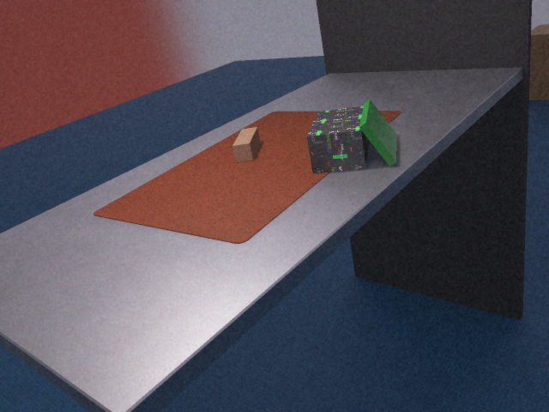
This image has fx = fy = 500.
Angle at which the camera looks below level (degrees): 25
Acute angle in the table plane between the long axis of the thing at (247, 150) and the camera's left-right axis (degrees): 83
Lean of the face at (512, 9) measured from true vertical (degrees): 0
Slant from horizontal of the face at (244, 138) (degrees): 1
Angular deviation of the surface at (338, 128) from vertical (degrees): 89
